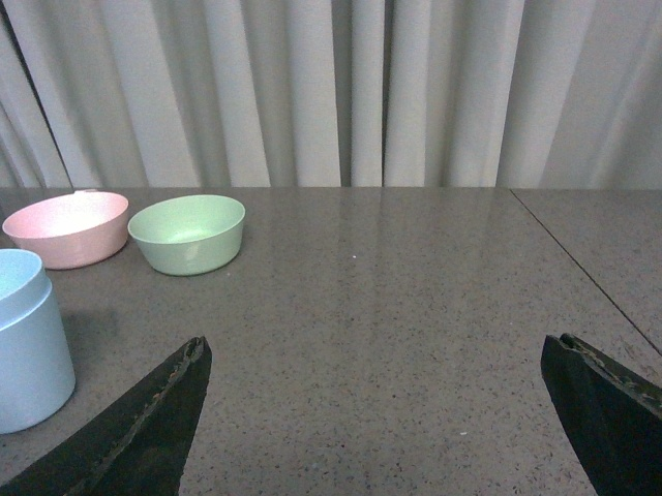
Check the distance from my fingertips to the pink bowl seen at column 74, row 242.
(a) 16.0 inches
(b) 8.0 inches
a
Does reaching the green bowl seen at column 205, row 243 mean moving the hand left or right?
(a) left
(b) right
a
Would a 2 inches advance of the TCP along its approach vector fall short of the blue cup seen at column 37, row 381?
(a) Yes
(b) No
a
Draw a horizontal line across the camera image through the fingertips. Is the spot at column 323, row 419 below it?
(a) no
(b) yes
b
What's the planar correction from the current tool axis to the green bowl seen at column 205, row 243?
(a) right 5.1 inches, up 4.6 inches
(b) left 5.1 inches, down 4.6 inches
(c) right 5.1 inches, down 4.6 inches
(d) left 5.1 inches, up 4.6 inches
b
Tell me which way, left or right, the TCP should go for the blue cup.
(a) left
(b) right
a
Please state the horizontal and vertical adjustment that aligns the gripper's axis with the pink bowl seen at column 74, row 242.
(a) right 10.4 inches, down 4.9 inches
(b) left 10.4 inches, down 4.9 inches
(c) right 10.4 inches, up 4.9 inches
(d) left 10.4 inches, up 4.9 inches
b
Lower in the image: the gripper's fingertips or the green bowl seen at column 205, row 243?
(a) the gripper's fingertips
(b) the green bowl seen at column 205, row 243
a
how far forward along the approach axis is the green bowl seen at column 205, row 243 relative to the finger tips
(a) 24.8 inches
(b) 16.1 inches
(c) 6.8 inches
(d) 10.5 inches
d
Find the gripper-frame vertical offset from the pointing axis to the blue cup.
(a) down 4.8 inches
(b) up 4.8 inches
a
